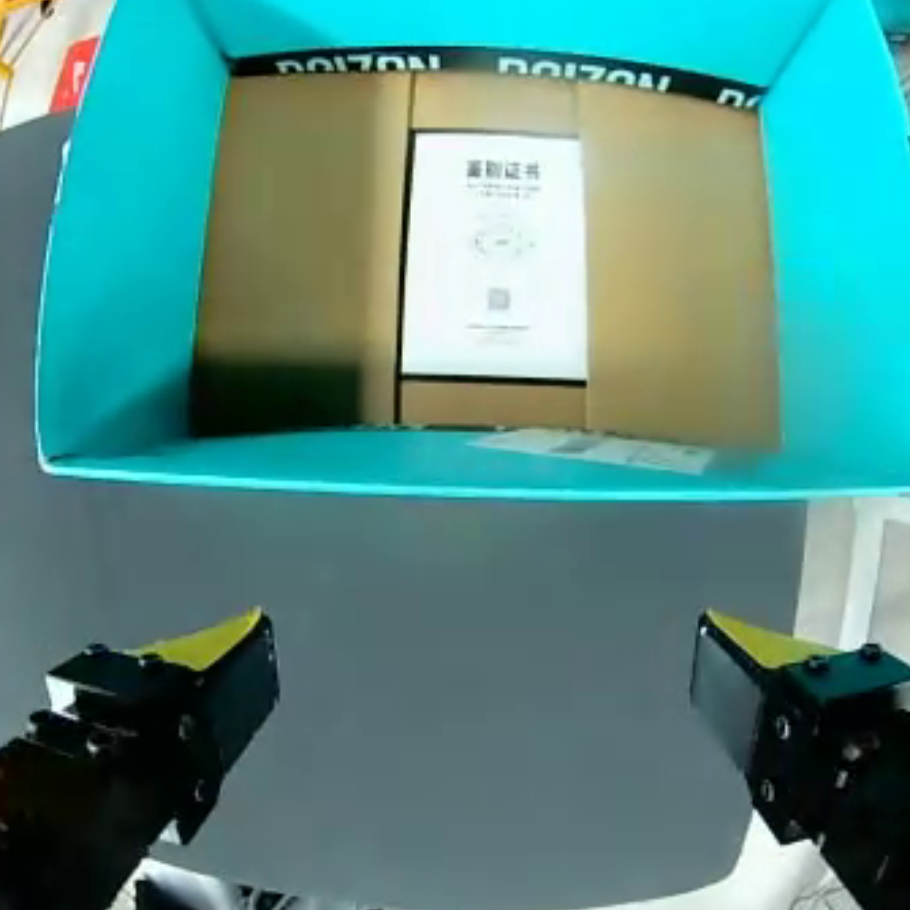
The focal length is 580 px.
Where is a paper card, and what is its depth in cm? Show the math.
Location: (493, 256)
Opposite edges: (405, 254), (584, 258)
Span in the image = √((584 - 405)² + (258 - 254)²) = 179 px
True span ≈ 11.3 cm
Distance from the camera = focal length · true span / span in the image = 580 · 11.3 / 179 = 36.6 cm
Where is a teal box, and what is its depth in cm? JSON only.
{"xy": [137, 188], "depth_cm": 25.0}
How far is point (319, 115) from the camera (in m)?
0.343
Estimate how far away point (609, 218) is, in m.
0.348
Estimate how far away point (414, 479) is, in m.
0.183
